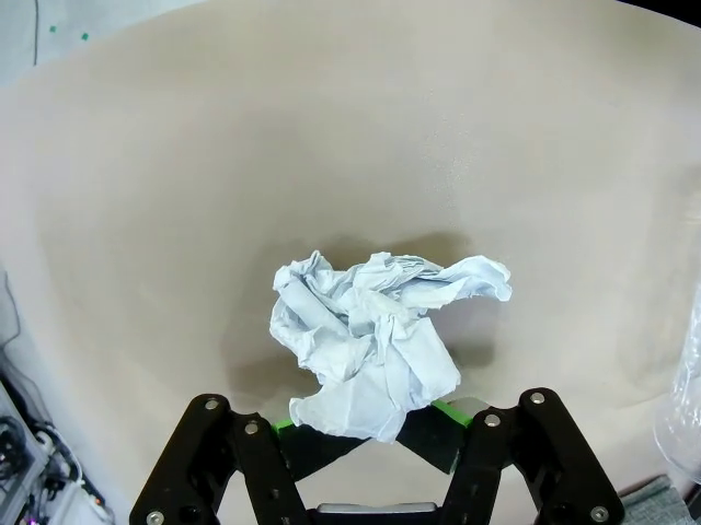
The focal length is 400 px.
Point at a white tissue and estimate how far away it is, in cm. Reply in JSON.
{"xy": [354, 325], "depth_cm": 11.0}
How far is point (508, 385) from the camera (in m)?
0.146
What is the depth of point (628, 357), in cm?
14.7
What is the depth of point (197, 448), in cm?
9.1
